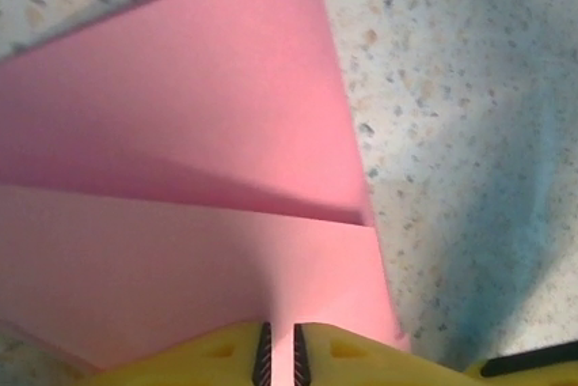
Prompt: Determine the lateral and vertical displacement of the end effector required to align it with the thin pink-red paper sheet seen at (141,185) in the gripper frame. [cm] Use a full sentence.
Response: The lateral and vertical move bringing the gripper in line with the thin pink-red paper sheet is 2.2 centimeters to the left and 3.2 centimeters up.

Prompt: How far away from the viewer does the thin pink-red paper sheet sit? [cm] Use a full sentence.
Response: Seen from the camera, the thin pink-red paper sheet lies at a depth of 8.0 centimeters.

